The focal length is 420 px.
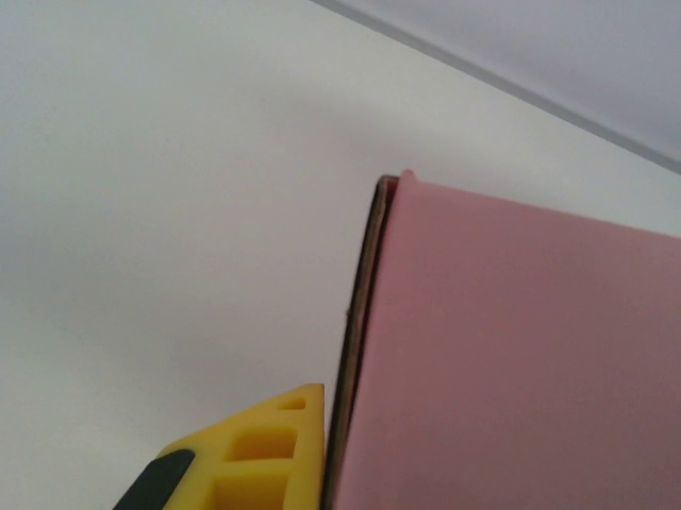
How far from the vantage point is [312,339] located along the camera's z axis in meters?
0.268

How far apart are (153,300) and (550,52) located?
17.36 inches

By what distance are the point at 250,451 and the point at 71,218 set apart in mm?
254

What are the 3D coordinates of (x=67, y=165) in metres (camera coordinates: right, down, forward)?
(-0.180, -0.060, 0.276)

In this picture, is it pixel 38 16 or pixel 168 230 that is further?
pixel 38 16

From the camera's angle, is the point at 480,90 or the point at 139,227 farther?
the point at 480,90

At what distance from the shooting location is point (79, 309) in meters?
0.245

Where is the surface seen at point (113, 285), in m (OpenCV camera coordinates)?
(-0.137, 0.019, 0.254)

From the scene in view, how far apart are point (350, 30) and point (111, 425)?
1.198 feet

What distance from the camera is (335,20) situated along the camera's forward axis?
382 mm

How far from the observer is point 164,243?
271 mm

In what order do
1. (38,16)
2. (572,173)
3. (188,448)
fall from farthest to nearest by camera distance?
1. (572,173)
2. (38,16)
3. (188,448)

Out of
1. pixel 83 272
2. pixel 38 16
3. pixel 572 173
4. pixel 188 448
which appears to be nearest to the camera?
pixel 188 448

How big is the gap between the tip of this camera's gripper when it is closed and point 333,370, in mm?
175

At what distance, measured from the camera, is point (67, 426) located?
22.2cm

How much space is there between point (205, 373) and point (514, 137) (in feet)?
1.065

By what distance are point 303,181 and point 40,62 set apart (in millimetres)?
209

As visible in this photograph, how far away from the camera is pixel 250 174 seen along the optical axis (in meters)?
0.303

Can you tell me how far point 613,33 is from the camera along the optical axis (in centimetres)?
39.8

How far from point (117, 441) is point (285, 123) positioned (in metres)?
0.242

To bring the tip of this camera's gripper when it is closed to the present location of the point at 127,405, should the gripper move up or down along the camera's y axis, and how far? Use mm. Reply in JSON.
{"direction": "down", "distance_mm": 50}

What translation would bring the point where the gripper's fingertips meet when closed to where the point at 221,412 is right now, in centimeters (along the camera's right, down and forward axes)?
(-6.9, 5.7, 14.8)

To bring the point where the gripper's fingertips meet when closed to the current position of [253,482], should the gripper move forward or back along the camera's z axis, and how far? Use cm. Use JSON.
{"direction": "back", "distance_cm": 3.5}

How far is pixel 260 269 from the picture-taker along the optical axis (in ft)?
0.913

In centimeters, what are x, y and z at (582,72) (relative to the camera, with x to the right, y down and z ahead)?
(25.4, -18.9, 42.7)

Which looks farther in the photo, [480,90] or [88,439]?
[480,90]

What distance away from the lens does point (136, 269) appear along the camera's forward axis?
0.261 metres
